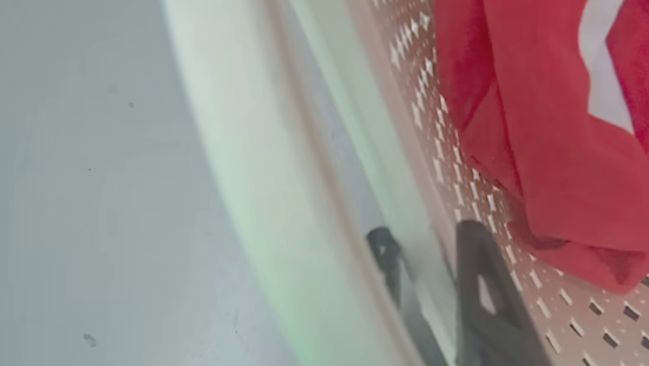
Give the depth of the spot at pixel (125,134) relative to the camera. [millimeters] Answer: 491 mm
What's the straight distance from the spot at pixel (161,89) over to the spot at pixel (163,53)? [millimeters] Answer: 27 mm
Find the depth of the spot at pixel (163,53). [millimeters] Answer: 475 mm
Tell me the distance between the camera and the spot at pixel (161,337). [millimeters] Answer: 523 mm
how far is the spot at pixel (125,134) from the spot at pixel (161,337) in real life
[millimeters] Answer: 173 mm
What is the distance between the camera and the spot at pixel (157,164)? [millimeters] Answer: 491 mm
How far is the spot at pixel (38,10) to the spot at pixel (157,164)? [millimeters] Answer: 148 mm
